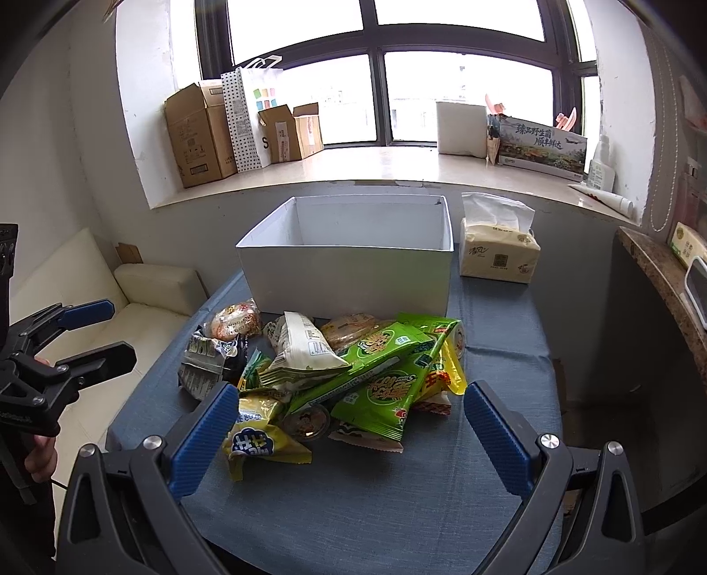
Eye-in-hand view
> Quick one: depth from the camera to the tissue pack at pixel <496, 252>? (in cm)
38.9 centimetres
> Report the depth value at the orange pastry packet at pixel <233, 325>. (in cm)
38.5 centimetres
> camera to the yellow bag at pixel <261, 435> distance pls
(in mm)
211 millimetres
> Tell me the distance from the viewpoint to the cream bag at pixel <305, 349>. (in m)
0.235 metres
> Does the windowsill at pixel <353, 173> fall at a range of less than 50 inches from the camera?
yep
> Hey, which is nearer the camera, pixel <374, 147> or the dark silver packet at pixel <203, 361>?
the dark silver packet at pixel <203, 361>
